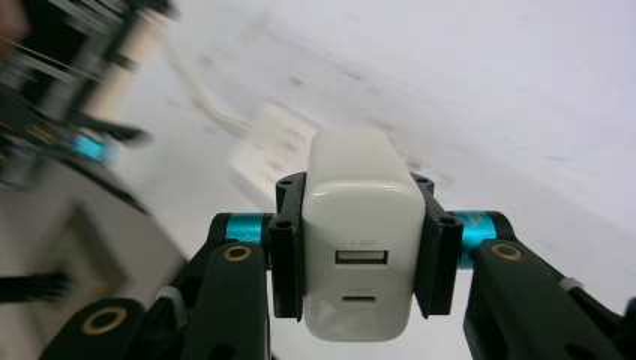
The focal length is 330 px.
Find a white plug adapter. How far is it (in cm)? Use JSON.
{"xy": [363, 201], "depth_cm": 8.2}
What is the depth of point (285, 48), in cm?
42.5
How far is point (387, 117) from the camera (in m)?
0.342
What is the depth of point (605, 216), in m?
0.246
